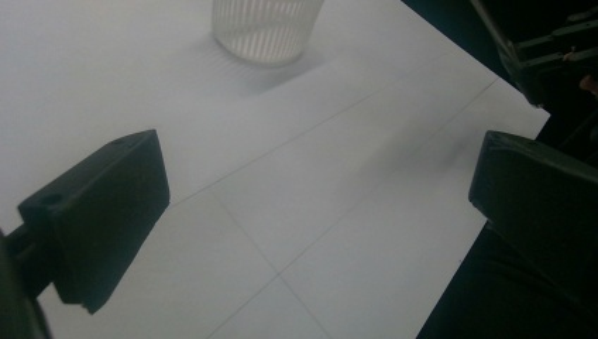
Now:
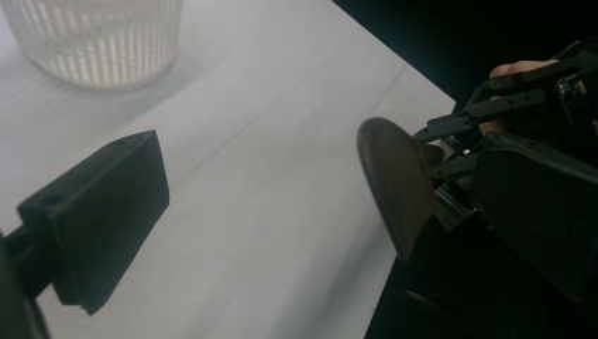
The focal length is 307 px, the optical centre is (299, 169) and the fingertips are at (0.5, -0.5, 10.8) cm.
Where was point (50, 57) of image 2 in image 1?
[228, 40]
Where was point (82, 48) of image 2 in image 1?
[249, 36]
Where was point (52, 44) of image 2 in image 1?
[233, 32]
